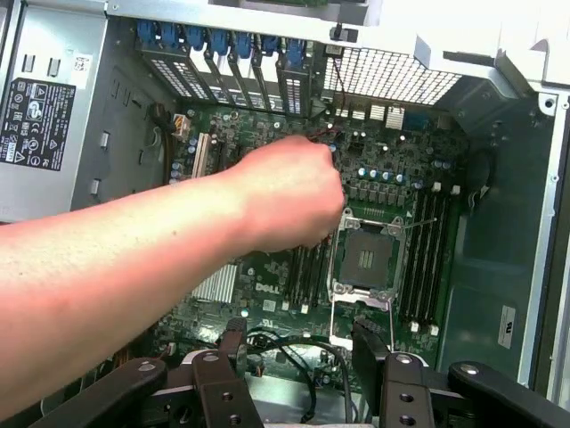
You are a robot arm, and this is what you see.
What's the distance to point (551, 387) from the camera position in m? Number only.
0.221
How far is point (104, 364) located from point (551, 387) in m? Number only.
0.356
what depth is point (341, 346) at
Use m. Number only.
0.330
nearer the camera? point (193, 394) or point (508, 23)
point (193, 394)
